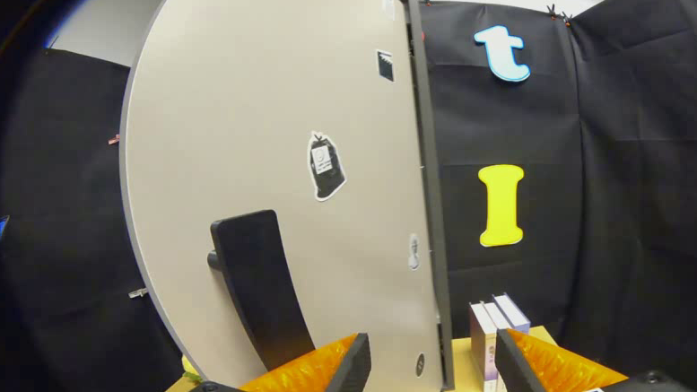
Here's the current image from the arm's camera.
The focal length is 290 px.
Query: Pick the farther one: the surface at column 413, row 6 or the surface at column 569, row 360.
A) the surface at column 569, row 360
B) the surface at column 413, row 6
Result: B
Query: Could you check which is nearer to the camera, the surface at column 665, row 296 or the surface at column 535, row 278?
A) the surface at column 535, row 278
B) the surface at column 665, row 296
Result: B
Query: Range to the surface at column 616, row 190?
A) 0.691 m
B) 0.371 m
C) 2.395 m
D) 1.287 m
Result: A
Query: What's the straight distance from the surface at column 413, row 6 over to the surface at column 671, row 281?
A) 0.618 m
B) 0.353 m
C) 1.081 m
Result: C
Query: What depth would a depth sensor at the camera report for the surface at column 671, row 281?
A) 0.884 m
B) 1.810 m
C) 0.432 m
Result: C
